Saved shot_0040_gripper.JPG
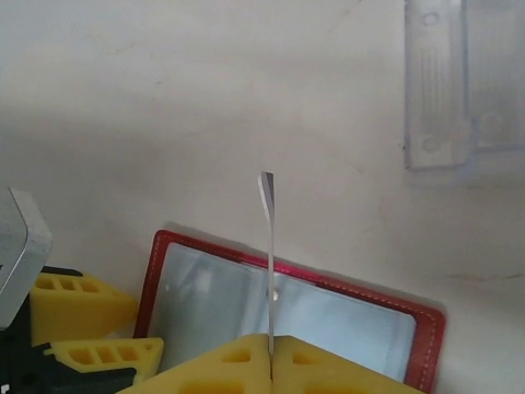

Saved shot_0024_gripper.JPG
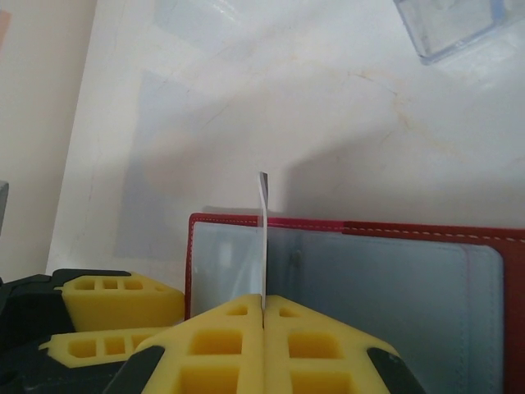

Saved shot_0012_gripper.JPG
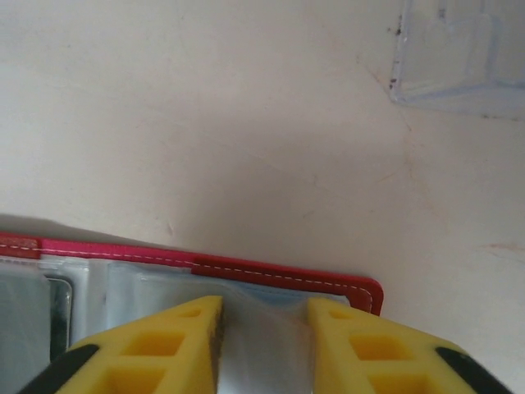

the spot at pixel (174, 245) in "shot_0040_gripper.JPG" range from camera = 25.1 cm.
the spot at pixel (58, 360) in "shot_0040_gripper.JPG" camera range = 17.8 cm.
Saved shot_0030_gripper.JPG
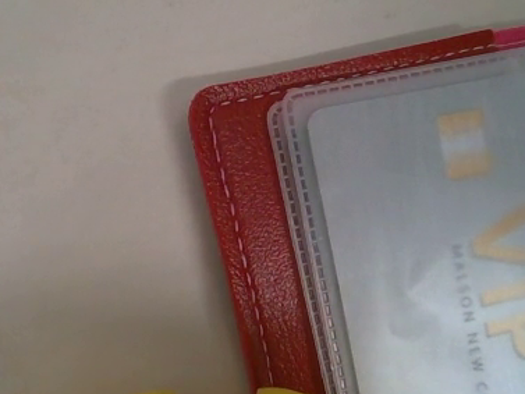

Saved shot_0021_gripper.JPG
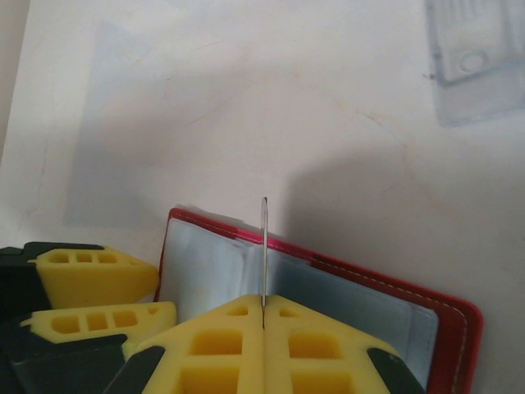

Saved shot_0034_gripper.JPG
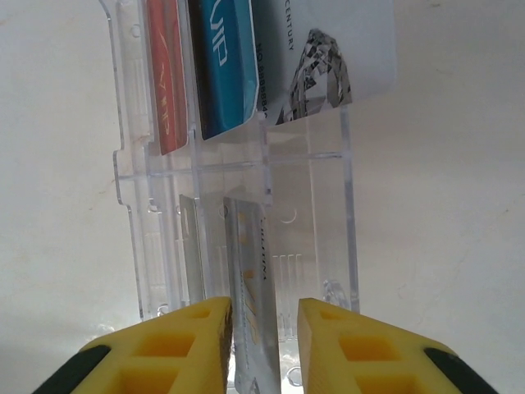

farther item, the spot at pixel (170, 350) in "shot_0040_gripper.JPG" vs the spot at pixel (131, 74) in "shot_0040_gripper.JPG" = The spot at pixel (131, 74) in "shot_0040_gripper.JPG".
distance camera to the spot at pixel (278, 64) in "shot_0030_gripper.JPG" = 9.8 cm.
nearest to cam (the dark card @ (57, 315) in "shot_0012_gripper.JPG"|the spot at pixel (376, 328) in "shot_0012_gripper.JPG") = The spot at pixel (376, 328) in "shot_0012_gripper.JPG".
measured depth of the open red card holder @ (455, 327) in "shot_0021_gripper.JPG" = 9.8 cm.
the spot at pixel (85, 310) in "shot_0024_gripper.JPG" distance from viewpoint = 15.9 cm.
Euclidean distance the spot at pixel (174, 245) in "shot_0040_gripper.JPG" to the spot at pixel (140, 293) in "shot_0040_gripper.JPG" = 3.8 cm.
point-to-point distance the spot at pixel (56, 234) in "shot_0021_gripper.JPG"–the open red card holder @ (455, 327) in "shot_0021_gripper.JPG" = 34.2 cm.
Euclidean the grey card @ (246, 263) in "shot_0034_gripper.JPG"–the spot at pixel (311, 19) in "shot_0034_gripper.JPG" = 7.5 cm.
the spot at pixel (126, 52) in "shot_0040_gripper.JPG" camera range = 30.2 cm.
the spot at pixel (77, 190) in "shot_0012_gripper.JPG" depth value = 9.3 cm.
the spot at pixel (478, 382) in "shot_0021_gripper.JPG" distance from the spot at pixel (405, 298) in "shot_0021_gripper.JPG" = 2.9 cm.
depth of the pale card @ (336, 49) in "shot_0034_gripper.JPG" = 7.8 cm.
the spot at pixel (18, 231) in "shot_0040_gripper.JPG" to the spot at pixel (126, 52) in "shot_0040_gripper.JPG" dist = 19.1 cm.
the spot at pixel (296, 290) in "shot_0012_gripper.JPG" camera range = 9.8 cm.
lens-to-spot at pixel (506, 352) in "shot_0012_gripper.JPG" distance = 10.5 cm.
